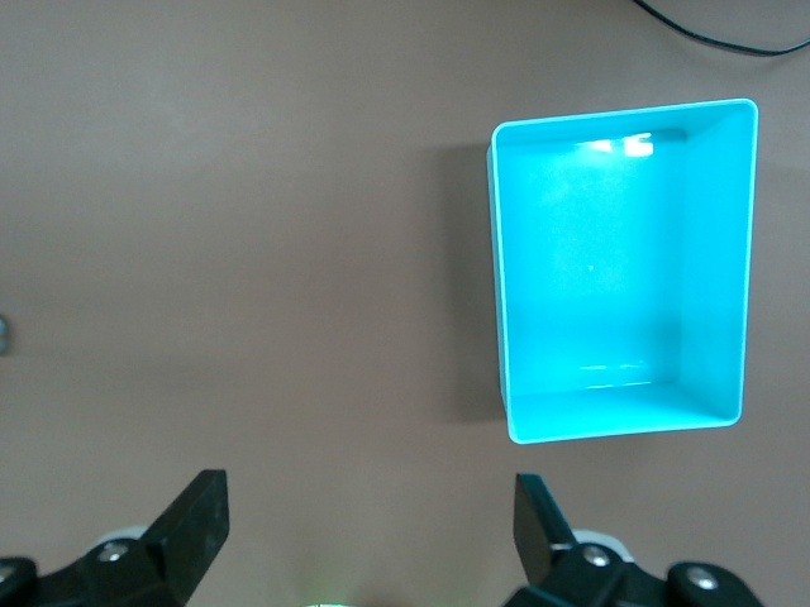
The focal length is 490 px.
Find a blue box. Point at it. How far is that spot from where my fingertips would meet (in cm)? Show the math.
Where the fingertips would meet: at (375, 483), depth ≈ 16.4 cm
Blue box: at (620, 271), depth ≈ 57.1 cm
Ahead = object depth − fingertip depth = 57.1 − 16.4 = 40.7 cm
Right of the fingertips ≈ 26.0 cm
Down from the fingertips ≈ -10.0 cm
Straight-line distance = √(ahead² + right² + down²) = √(40.7² + 26.0² + (-10.0)²) = 49.3 cm
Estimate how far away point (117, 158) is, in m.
0.549
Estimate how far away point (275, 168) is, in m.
0.550
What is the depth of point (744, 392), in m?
0.601
